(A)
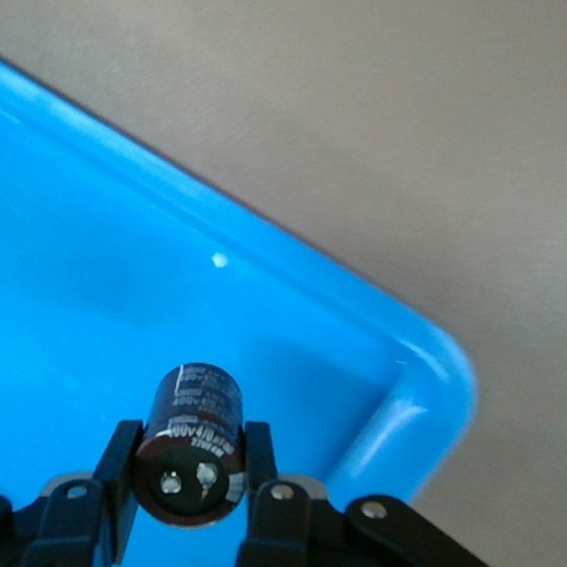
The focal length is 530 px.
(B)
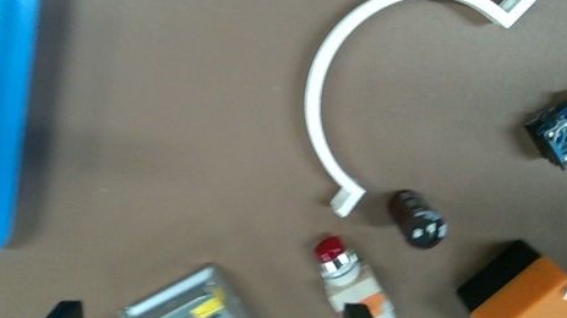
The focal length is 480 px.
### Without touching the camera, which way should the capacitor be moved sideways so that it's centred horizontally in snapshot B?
left

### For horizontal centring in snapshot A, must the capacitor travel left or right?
right

